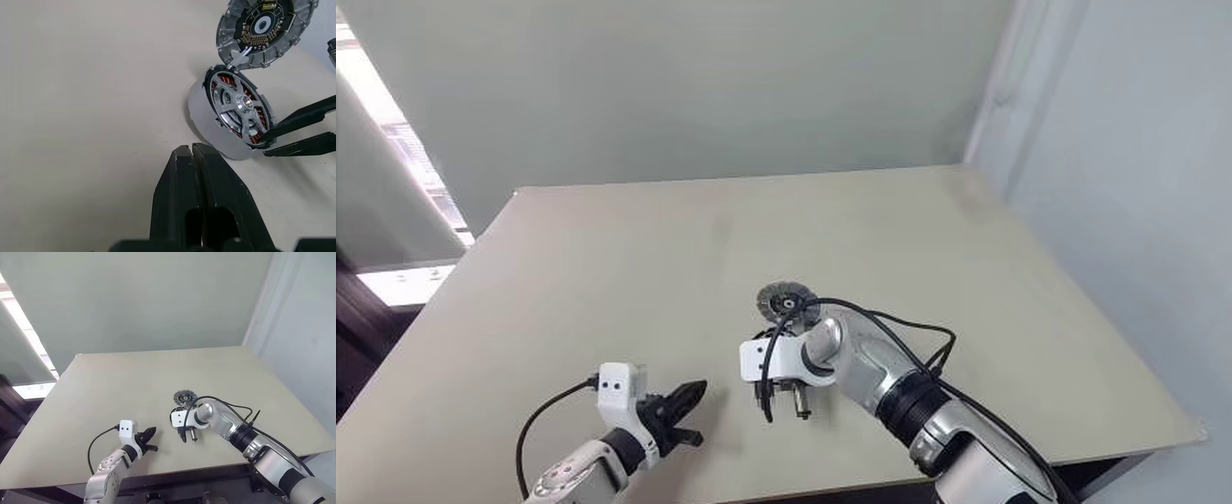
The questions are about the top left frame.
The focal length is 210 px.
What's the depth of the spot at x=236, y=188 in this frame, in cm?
It's roughly 6.8 cm from the lens.

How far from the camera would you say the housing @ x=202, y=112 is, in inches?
7.1 in.

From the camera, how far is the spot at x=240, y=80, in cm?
I'd say 21.8 cm.

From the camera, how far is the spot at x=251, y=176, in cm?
It's 18.8 cm away.

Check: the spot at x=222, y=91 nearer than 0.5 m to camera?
yes

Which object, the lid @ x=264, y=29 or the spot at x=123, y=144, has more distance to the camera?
The lid @ x=264, y=29 sits farther back.

